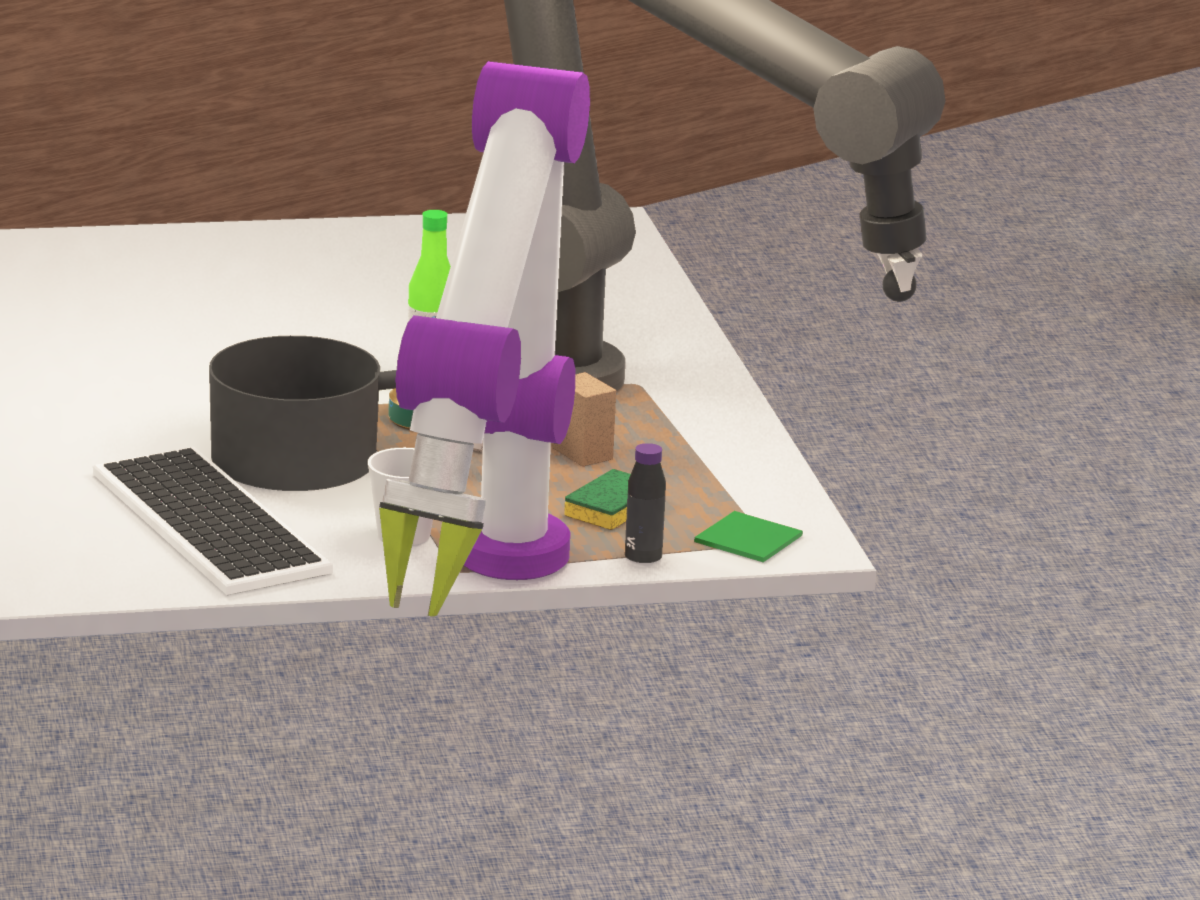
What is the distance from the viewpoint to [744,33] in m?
4.53

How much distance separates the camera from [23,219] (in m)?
7.10

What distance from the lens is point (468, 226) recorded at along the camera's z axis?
408.0cm

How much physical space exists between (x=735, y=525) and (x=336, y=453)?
470 mm

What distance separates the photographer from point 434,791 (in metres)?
5.77

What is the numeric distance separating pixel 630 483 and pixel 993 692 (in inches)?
73.99

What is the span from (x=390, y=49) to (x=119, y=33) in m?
0.63

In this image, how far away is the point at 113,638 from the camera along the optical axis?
6188 mm

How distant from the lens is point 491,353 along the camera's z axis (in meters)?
3.94

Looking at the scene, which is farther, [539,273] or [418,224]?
[418,224]

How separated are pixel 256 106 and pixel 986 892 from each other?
2498mm

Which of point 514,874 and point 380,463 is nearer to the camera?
point 380,463

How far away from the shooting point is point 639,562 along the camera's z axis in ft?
14.48

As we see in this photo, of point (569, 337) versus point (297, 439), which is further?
point (569, 337)

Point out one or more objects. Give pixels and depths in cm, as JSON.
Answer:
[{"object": "box", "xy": [590, 423], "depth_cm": 463.4}, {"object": "keyboard", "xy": [212, 520], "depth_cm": 443.3}]

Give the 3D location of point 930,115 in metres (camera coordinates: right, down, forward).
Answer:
(0.377, -0.382, 4.497)

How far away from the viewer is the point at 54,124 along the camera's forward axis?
7077 millimetres

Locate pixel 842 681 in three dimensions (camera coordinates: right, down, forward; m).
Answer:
(0.379, 0.362, 6.156)
